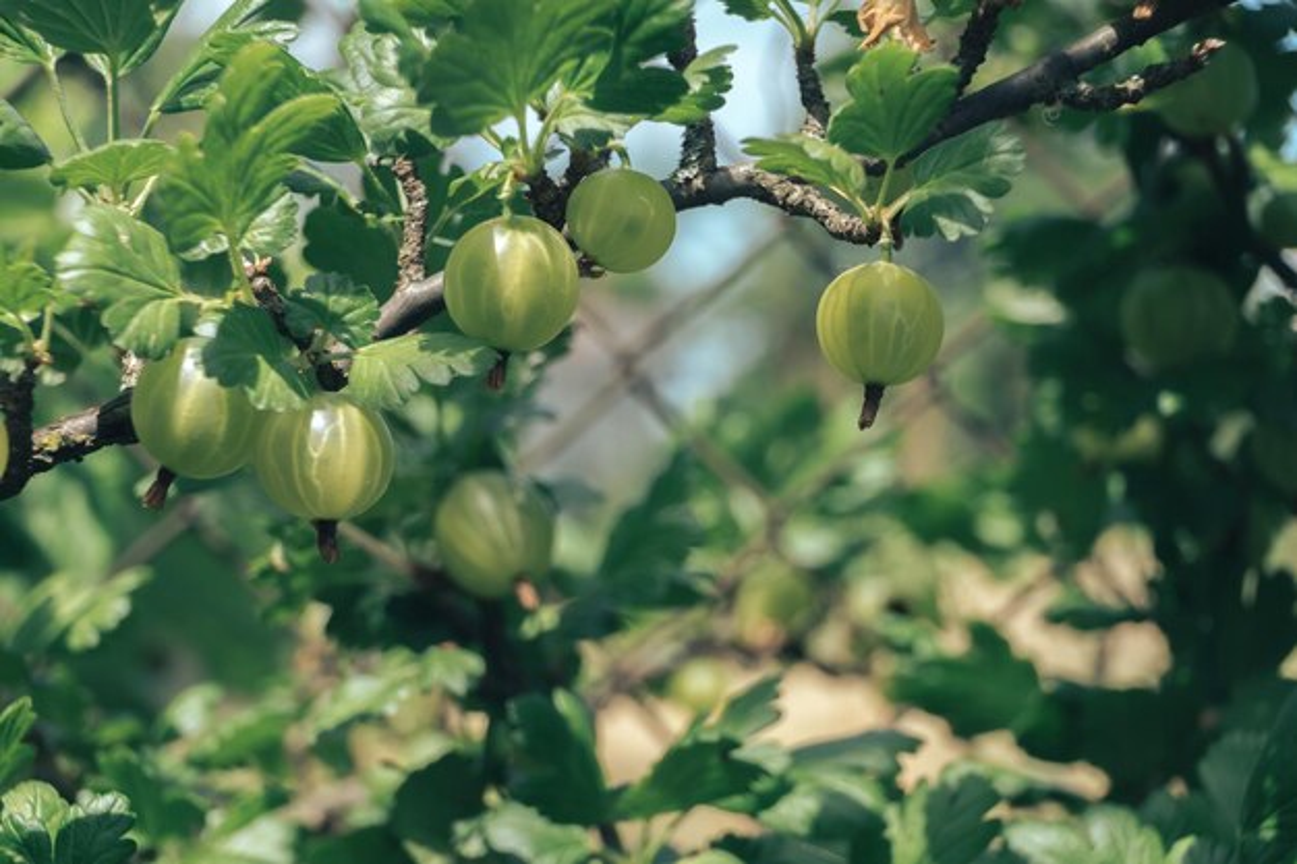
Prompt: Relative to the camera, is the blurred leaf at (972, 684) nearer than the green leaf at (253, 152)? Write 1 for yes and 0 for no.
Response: 0

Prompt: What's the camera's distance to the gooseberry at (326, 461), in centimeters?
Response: 31.0cm

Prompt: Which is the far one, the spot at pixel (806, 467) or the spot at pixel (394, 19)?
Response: the spot at pixel (806, 467)

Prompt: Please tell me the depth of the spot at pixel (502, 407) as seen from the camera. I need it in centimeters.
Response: 43.7cm

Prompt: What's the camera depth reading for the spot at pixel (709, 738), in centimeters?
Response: 36.1cm

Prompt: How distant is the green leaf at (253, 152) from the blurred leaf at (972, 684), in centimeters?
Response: 23.0cm

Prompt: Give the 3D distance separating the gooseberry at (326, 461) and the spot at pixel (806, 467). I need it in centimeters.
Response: 33.2cm

